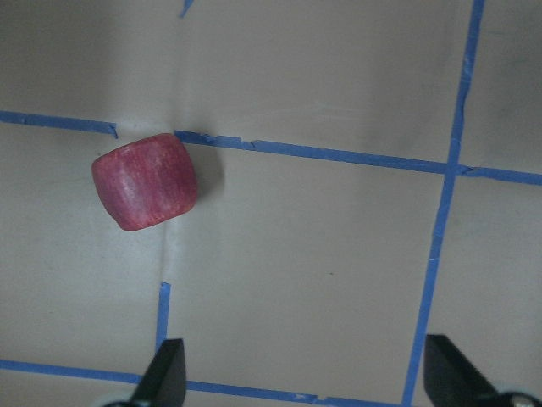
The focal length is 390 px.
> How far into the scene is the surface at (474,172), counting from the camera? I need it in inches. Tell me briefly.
I'd estimate 14.0 in.
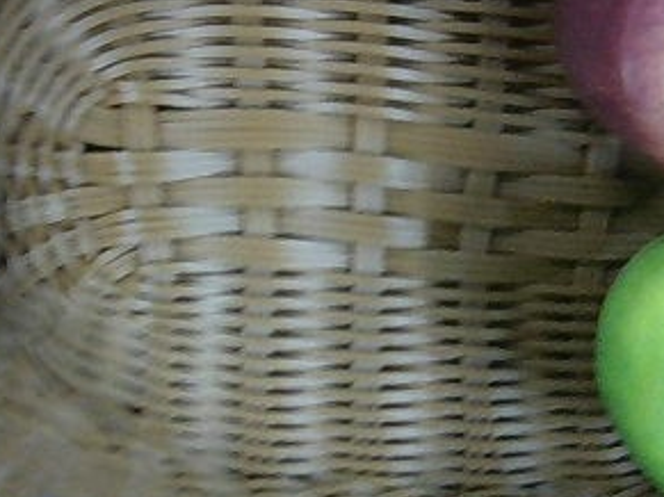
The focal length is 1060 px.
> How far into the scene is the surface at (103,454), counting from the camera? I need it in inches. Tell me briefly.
I'd estimate 11.7 in.
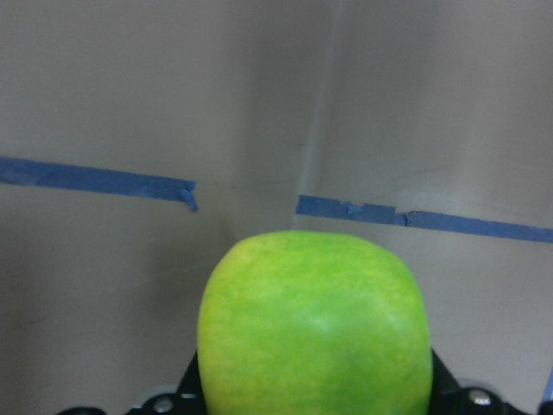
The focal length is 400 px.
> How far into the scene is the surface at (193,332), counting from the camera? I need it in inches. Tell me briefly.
I'd estimate 7.6 in.
